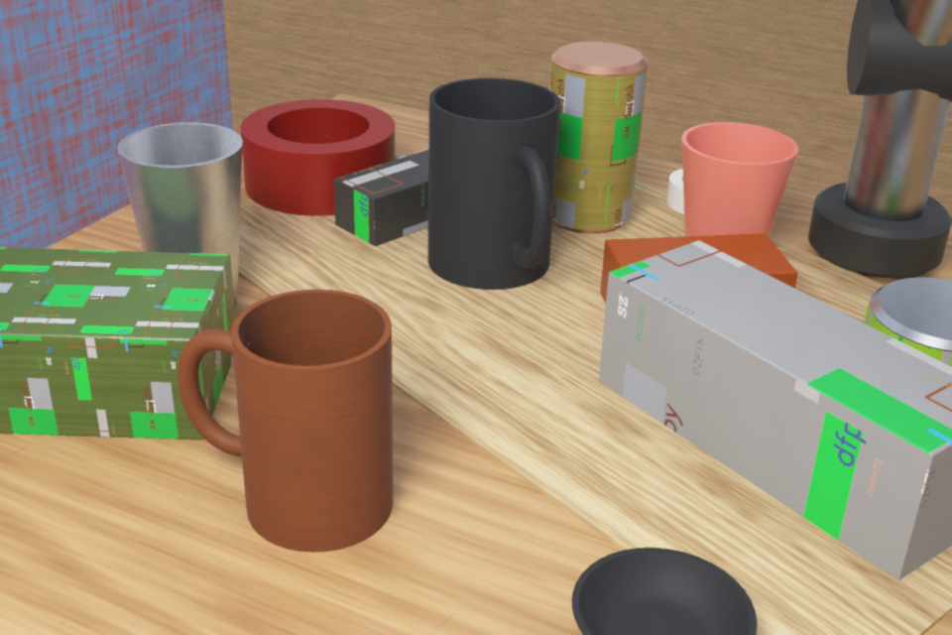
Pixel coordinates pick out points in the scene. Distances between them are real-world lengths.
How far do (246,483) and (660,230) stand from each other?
409 millimetres

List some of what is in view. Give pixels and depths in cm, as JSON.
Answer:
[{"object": "mug", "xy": [491, 182], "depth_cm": 72.5}]

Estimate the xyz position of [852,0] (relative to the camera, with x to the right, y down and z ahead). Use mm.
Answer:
(1483, -1248, 4635)

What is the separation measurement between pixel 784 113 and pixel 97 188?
2.78 meters

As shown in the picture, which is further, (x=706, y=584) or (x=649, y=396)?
(x=649, y=396)

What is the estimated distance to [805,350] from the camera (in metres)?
0.57

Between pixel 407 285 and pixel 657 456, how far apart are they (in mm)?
228

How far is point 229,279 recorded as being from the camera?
26.24 inches

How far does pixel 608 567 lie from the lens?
511mm

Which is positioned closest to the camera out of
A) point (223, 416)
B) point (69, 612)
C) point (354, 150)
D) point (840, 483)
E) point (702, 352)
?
point (69, 612)

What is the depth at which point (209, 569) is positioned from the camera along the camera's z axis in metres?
0.53

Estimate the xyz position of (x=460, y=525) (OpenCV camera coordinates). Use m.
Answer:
(-0.007, 0.099, 0.562)

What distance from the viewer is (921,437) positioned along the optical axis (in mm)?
508

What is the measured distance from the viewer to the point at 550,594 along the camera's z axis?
1.716ft

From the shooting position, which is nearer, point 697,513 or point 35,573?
point 35,573

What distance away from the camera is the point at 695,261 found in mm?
648

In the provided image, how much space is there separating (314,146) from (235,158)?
16.5 centimetres

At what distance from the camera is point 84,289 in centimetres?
62.6
